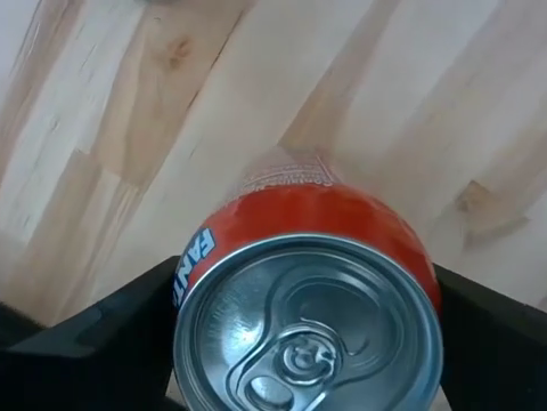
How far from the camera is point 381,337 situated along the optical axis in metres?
0.076

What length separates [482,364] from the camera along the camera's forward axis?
0.242 feet

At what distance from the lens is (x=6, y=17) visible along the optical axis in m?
0.176

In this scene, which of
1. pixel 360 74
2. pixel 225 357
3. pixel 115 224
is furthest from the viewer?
pixel 115 224

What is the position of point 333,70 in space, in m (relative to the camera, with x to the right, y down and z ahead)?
(0.029, -0.066, 0.183)

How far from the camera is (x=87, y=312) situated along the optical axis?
0.227 ft

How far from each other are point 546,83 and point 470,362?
169 mm

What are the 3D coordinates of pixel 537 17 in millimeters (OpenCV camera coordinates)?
(124, -88, 176)

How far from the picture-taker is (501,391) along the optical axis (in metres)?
0.069

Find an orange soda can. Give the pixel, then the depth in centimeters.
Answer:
(308, 331), 7.5 centimeters

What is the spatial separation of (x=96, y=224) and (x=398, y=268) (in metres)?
0.185

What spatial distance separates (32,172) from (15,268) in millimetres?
63

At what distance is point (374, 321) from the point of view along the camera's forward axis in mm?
75

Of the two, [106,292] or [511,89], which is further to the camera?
[106,292]

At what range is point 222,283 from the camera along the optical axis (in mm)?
74

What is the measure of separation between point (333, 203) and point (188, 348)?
0.043 metres

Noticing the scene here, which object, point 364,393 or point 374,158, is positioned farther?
point 374,158

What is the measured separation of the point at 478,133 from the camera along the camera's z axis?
0.628ft
